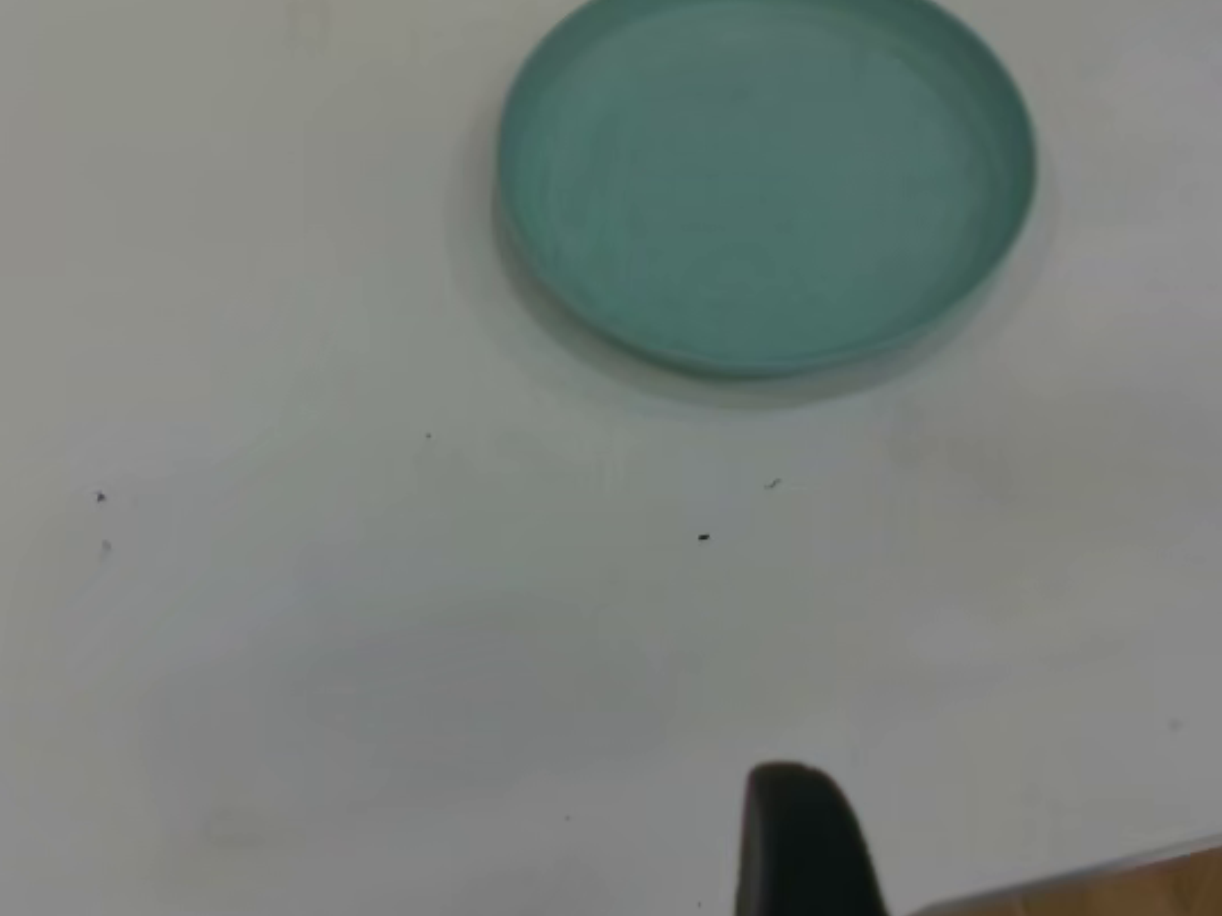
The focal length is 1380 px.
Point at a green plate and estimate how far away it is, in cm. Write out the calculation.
Location: (760, 180)
Opposite edges: (499, 181), (1032, 181)
Size in pixels = 1032 − 499 = 533 px
True size ≈ 19.6 cm
Depth = focal length × true size / size in pixels = 1380 × 19.6 / 533 = 50.7 cm
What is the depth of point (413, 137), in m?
0.56
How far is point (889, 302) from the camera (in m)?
0.51
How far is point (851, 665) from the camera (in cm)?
44.7
